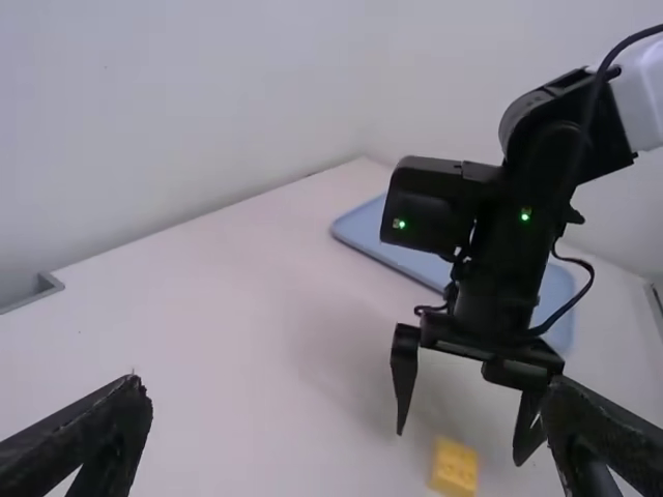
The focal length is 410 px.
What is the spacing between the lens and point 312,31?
642 mm

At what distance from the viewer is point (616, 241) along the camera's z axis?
2.616 feet

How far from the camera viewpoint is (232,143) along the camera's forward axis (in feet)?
1.97

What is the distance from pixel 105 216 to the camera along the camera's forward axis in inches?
18.41

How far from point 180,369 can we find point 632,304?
0.74 m

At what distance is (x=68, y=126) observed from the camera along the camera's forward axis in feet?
1.27

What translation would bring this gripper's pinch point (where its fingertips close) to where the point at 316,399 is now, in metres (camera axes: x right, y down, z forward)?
(-0.022, 0.099, 0.272)

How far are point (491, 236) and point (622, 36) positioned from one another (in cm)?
64.6

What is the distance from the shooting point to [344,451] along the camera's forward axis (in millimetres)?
330

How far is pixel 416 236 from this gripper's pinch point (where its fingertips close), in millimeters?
224

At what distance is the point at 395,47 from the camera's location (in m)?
0.89

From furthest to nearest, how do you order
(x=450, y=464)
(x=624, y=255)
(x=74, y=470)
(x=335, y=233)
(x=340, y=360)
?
(x=624, y=255) → (x=335, y=233) → (x=340, y=360) → (x=450, y=464) → (x=74, y=470)

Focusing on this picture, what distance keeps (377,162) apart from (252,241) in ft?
1.78

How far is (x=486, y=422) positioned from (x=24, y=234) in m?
0.49

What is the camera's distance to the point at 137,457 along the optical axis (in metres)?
0.09

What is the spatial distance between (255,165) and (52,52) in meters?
0.34

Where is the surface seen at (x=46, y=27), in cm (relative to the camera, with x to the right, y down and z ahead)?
(-24.7, -18.9, 33.7)

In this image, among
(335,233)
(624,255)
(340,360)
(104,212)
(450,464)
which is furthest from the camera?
(624,255)

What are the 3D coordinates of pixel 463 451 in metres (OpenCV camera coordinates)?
(0.104, 0.169, 0.340)

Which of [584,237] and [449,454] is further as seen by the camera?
[584,237]

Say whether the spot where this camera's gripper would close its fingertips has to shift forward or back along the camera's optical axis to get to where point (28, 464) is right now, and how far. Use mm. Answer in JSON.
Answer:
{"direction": "back", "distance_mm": 35}

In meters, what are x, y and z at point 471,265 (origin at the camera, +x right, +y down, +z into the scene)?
(0.098, 0.010, 0.301)

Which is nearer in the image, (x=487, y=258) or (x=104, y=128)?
(x=487, y=258)

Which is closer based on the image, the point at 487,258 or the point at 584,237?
the point at 487,258

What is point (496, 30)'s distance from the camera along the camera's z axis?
77.2 cm

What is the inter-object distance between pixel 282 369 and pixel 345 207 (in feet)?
1.32

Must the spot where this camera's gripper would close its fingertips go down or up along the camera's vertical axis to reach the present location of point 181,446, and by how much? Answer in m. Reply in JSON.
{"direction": "down", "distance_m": 0.110}
